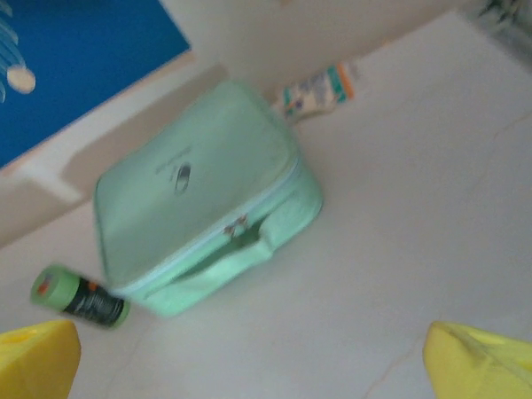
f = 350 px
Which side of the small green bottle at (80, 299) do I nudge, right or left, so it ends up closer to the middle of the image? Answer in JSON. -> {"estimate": "left"}
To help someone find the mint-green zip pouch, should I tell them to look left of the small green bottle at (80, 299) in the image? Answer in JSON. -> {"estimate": "no"}
